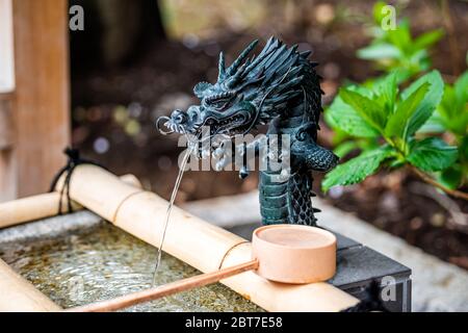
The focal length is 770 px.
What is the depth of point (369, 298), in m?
1.712
